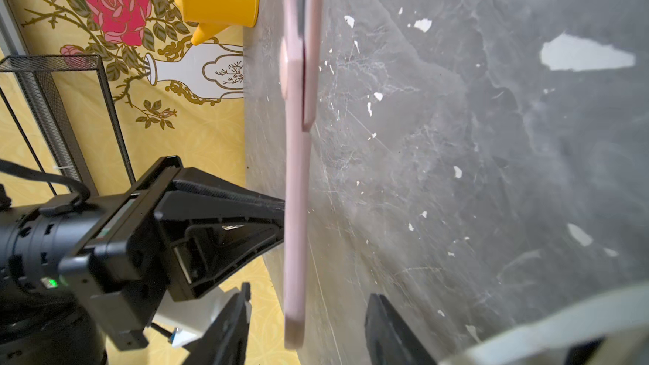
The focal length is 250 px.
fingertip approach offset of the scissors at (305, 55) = 0.5 inches.
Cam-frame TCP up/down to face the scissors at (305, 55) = Up.
